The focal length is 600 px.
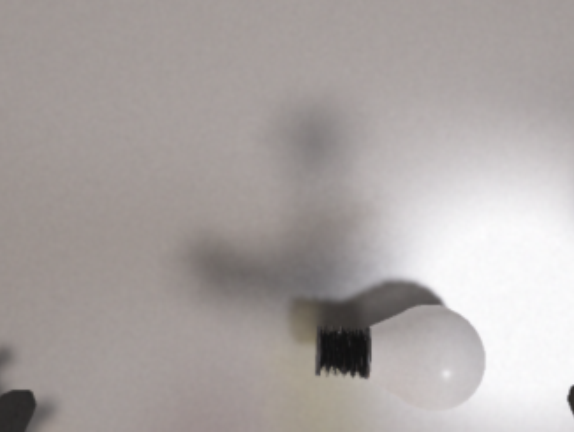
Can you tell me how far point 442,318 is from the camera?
0.502 ft

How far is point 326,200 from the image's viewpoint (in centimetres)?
17.0

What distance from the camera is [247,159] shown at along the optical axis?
6.69 inches

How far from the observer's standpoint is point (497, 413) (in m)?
0.176

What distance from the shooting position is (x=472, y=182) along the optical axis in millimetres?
168

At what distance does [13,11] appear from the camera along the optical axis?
0.168 meters

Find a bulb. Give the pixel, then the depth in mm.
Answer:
(411, 357), 149 mm

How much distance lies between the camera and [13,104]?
6.74 inches

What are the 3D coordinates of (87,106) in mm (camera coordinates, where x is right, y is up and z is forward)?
(-56, 31, 170)

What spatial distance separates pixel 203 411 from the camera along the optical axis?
0.180 meters
